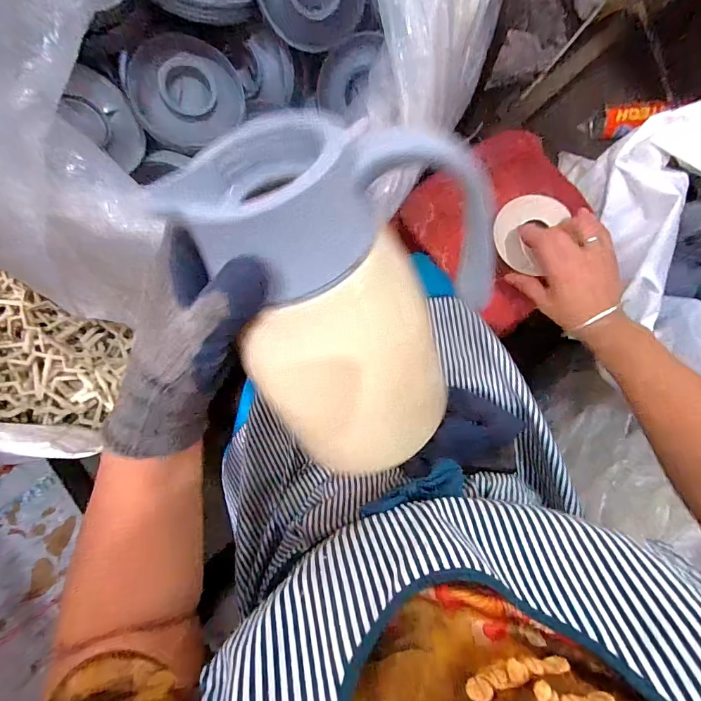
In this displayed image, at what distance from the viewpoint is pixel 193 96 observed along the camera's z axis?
509 mm

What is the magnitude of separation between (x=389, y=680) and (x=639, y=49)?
3.895 ft

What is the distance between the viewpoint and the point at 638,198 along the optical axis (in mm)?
478

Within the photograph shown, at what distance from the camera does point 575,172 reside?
0.829m

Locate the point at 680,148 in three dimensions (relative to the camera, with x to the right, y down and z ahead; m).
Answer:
(0.359, -0.220, 0.428)

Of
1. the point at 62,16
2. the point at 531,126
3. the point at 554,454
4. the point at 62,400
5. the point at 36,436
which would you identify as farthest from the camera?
the point at 531,126

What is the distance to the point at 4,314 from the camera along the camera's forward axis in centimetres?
51.2

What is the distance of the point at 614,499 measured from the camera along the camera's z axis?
1.770ft

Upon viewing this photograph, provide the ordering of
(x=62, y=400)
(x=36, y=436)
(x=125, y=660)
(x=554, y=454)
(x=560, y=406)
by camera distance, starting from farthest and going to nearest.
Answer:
(x=560, y=406)
(x=62, y=400)
(x=36, y=436)
(x=554, y=454)
(x=125, y=660)

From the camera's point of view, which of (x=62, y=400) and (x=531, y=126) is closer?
(x=62, y=400)

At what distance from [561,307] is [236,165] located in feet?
1.219

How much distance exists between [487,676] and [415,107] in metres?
0.430

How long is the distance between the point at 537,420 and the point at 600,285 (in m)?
0.161

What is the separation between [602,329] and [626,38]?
0.850 m

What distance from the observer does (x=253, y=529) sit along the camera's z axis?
43.2 centimetres

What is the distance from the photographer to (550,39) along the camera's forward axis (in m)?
0.885

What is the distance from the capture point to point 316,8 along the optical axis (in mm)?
495

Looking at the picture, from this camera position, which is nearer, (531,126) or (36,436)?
(36,436)

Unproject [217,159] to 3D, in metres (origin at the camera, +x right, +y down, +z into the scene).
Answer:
(-0.068, -0.098, 0.201)

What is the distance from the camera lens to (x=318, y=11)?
1.632ft

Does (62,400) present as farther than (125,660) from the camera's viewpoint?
Yes

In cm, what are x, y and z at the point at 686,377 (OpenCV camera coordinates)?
(30.6, 2.5, 35.7)

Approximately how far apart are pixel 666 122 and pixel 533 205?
15.8cm
